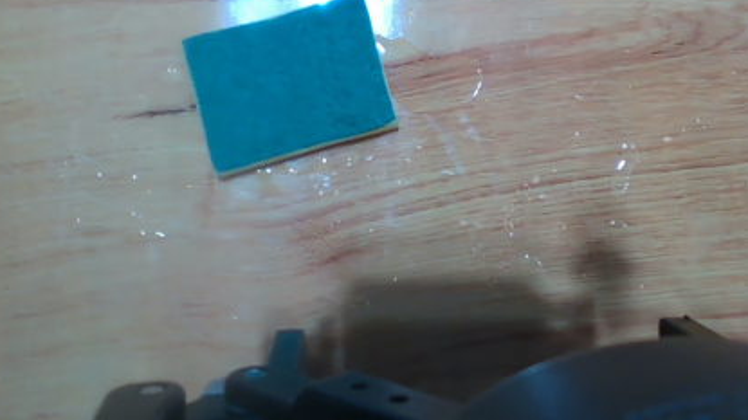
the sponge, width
About 9.2 cm across.
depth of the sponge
Maybe 40.2 cm.
